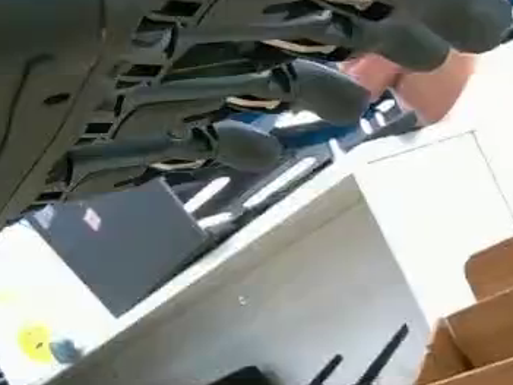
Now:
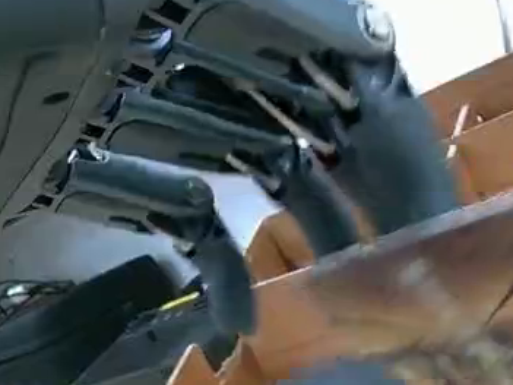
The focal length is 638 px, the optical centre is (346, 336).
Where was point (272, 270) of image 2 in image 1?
[450, 367]
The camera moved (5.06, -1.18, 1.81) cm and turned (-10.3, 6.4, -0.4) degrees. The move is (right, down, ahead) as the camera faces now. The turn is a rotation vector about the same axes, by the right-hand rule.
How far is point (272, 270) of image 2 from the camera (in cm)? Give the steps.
Same point in image 1: (450, 367)
Lens distortion: small
Without the rotation = (450, 367) rotated by (10.3, -6.4, 0.4) degrees = (378, 252)
Shift in x = 378 − 272 = 106 px
Pixels from centre = 378 − 346 = 32 px
Depth = (focal length × move right − pixels from centre × move ahead) / shift = (638 × 5.06 − 32 × 1.81) / 106 = (3228.28 − 57.92) / 106 = 3170.36 / 106 = 29.9 cm
